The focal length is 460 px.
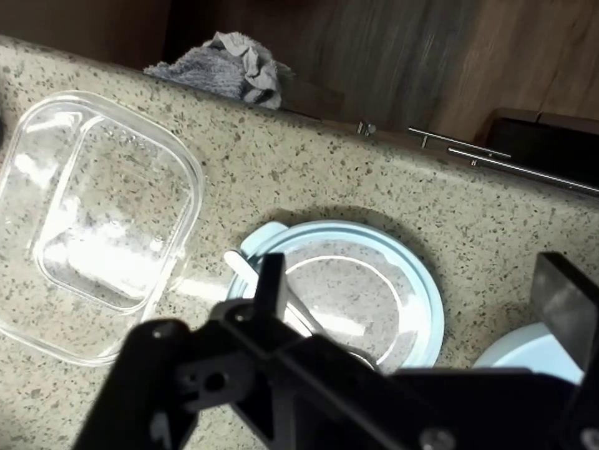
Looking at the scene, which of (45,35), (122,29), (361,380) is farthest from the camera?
(122,29)

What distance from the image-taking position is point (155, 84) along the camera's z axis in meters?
0.357

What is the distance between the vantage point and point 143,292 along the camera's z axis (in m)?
0.404

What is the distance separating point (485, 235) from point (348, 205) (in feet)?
0.381

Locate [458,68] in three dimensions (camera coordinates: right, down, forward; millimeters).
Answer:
(398, -390, 1120)

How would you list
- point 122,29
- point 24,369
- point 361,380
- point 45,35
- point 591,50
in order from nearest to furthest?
point 361,380 < point 24,369 < point 45,35 < point 122,29 < point 591,50

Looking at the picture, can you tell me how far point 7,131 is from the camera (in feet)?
1.222

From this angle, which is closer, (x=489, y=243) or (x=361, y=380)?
(x=361, y=380)

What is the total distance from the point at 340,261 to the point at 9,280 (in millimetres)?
285

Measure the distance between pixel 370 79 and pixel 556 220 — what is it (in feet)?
2.828

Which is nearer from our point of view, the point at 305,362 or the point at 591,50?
the point at 305,362

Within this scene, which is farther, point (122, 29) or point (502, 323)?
point (122, 29)

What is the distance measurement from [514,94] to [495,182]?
0.909 meters

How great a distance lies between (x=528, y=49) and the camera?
1.094 m

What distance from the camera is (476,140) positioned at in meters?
1.164

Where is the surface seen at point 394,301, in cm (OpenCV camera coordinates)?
(8.2, 6.6, 39.1)

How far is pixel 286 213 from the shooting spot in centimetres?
37.6

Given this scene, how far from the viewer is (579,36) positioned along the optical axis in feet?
3.529

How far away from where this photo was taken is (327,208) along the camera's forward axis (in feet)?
1.223

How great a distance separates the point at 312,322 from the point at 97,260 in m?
0.190

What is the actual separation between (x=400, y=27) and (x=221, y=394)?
3.764ft

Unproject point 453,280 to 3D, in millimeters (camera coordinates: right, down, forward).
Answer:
(131, 48, 383)

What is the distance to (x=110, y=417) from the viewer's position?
0.274ft
